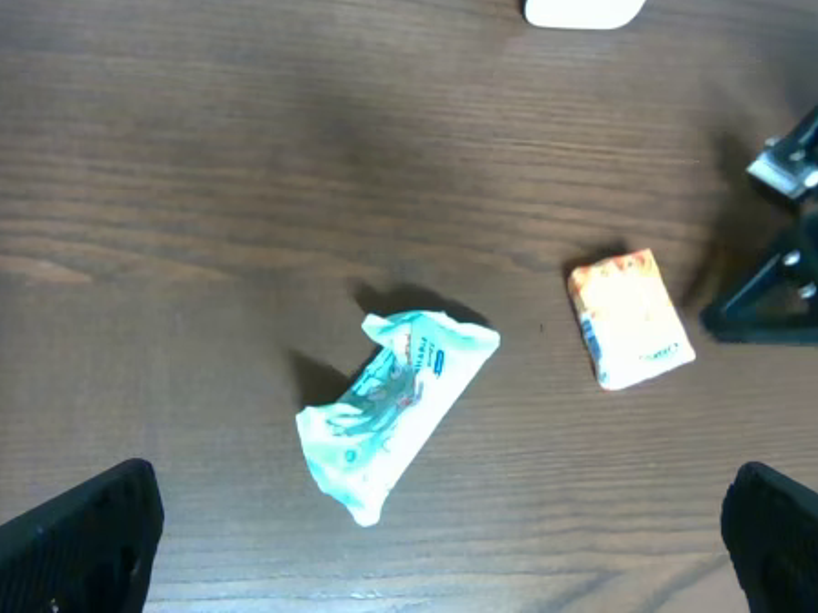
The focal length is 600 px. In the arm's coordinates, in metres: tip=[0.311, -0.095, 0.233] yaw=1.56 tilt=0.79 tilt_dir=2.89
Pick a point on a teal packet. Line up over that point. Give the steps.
Teal packet: pixel (364, 433)
Going straight down, the gripper lands at: (337, 476)
Offset right in the image ≈ 0.012 m
Offset up in the image ≈ 0.021 m
Image right, in the arm's axes = (cos(yaw), sin(yaw)) = (cos(1.56), sin(1.56)) = (0.011, 1.000)
Image up, in the arm's axes = (-sin(yaw), cos(yaw)) = (-1.000, 0.011)
Move = offset right · image right + offset up · image up = 0.012 · (0.011, 1.000) + 0.021 · (-1.000, 0.011) = (-0.021, 0.012) m
Target = tip + move = (0.311, -0.095) + (-0.021, 0.012) = (0.290, -0.083) m
Length of the move = √((-0.021)² + 0.012²) = 0.024 m
Lined up before moving (within 0.02 m)? 0.024 ≥ 0.02, so no
